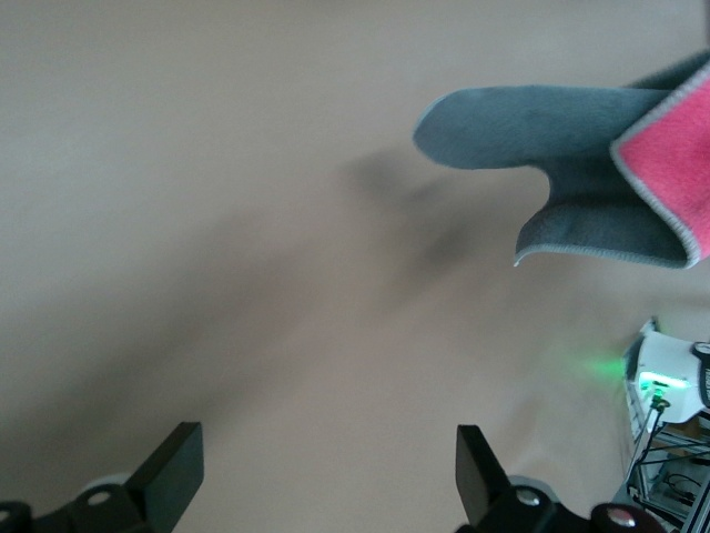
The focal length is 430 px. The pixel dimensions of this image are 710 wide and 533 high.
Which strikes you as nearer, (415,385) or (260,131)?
(260,131)

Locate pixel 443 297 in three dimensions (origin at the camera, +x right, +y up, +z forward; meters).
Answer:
(0.096, -0.029, 0.489)

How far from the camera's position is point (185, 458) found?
13.7 centimetres

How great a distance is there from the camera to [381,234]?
41.8cm

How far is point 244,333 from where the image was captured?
13.10 inches

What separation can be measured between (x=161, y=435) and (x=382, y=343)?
21.3 cm

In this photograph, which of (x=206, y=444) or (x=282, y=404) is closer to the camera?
(x=206, y=444)

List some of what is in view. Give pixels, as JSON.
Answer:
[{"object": "towel", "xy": [577, 168]}]

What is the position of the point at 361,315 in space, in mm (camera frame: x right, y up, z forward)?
(2, -42, 409)

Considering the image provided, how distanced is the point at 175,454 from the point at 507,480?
0.096 metres

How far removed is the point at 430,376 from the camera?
0.483 m

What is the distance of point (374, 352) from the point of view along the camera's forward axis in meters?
0.423

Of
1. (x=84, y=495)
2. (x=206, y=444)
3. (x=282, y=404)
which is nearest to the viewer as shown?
(x=84, y=495)

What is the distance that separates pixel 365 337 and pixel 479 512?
29.6 cm

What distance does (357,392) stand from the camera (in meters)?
0.413

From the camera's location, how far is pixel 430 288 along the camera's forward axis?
0.474 meters

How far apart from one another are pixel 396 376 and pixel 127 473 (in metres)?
0.255

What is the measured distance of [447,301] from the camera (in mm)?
495
